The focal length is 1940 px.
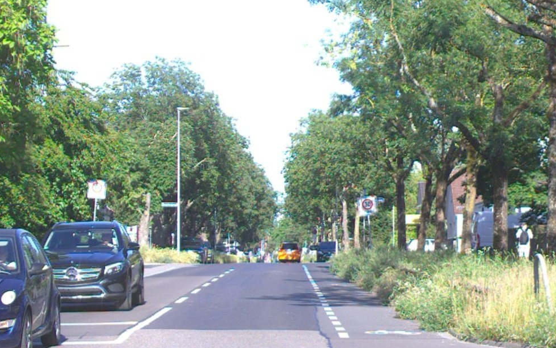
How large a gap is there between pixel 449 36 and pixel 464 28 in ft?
4.45

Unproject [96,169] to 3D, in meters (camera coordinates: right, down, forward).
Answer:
(-6.64, -0.15, 70.96)

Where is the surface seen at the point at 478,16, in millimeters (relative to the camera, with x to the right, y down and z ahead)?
(4659, -3639, 45016)

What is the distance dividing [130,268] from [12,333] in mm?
13097

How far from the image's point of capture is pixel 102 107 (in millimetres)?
69997

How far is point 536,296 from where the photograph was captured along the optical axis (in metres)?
24.5

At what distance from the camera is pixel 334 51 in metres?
63.4

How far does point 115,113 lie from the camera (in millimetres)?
71900

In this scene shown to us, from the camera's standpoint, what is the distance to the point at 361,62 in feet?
205

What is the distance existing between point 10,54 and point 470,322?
840 inches

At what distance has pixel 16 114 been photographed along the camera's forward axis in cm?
4375

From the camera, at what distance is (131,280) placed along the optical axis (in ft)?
112

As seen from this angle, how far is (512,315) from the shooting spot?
80.1ft

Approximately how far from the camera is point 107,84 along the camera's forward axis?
7279cm

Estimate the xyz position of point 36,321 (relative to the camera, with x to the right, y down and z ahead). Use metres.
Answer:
(-2.64, 1.59, 21.17)
